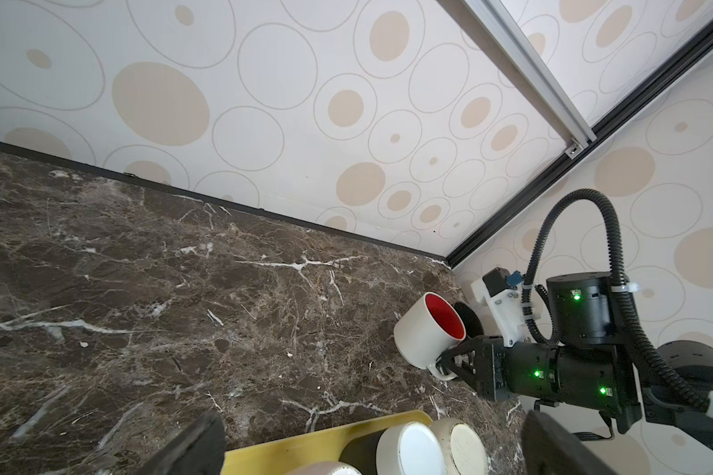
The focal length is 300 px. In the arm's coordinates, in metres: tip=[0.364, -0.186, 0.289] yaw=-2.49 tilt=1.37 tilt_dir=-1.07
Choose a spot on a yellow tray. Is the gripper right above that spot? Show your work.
Yellow tray: at (254, 465)
Spot straight below the gripper: below the image
Gap right in the image ≈ 0.049 m
Gap up in the image ≈ 0.069 m
Image right, in the arm's axes = (cos(yaw), sin(yaw)) = (cos(-2.49), sin(-2.49)) = (-0.795, -0.606)
Image up, in the arm's axes = (-sin(yaw), cos(yaw)) = (0.606, -0.795)
Move = gap right × image right + gap up × image up = 0.049 × (-0.795, -0.606) + 0.069 × (0.606, -0.795) = (0.003, -0.085) m
Goal = tip + move = (0.364, -0.186) + (0.003, -0.085) = (0.367, -0.271) m
Length of the move = √(0.003² + (-0.085)²) = 0.085 m
Lined up (within 0.02 m)? 0.085 ≥ 0.02, so no
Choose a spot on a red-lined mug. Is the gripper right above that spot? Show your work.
Red-lined mug: at (430, 327)
Spot straight below the gripper: below the image
Gap right in the image ≈ 0.213 m
Gap up in the image ≈ 0.227 m
Image right, in the arm's axes = (cos(yaw), sin(yaw)) = (cos(-2.49), sin(-2.49)) = (-0.795, -0.606)
Image up, in the arm's axes = (-sin(yaw), cos(yaw)) = (0.606, -0.795)
Move = gap right × image right + gap up × image up = 0.213 × (-0.795, -0.606) + 0.227 × (0.606, -0.795) = (-0.032, -0.310) m
Goal = tip + move = (0.364, -0.186) + (-0.032, -0.310) = (0.332, -0.496) m
Length of the move = √((-0.032)² + (-0.310)²) = 0.312 m
Lined up (within 0.02 m)? 0.312 ≥ 0.02, so no
